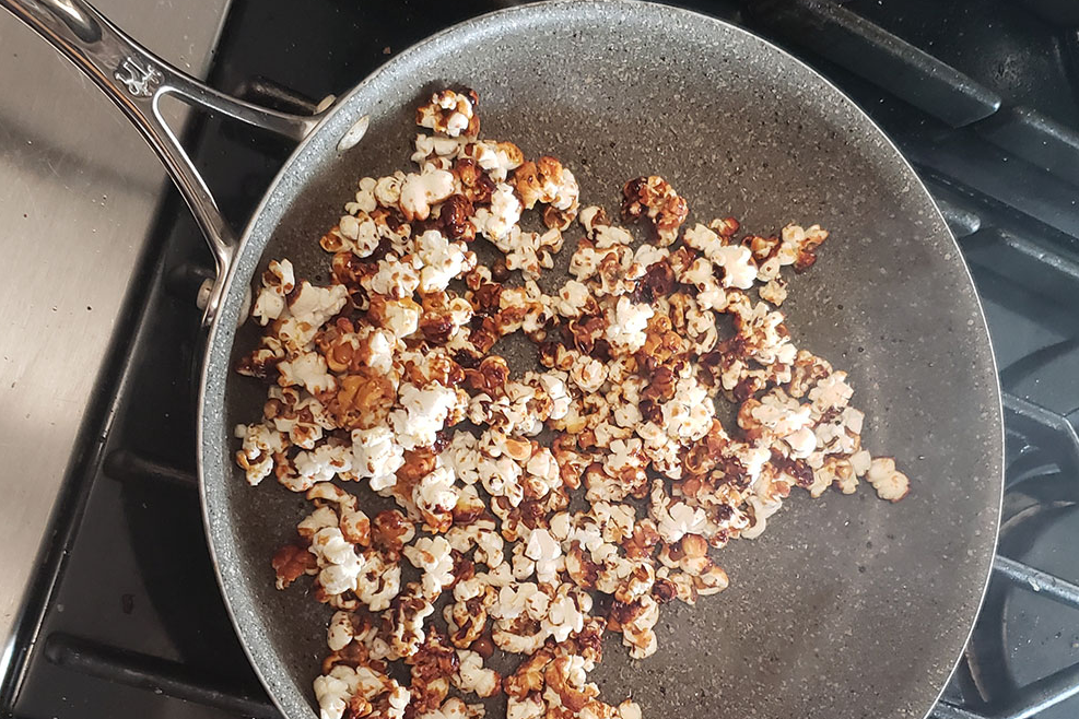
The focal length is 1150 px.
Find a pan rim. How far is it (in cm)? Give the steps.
Pixel: (215, 436)
Edge pixels: (261, 207), (943, 686)
Span in pixels = √((943 - 261)² + (686 - 207)²) = 833 px
Physical span ≈ 33.0 cm
Depth = focal length × physical span / span in pixels = 1150 × 33.0 / 833 = 45.6 cm
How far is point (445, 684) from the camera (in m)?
0.509
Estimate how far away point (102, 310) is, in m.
0.443
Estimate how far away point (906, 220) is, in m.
0.542
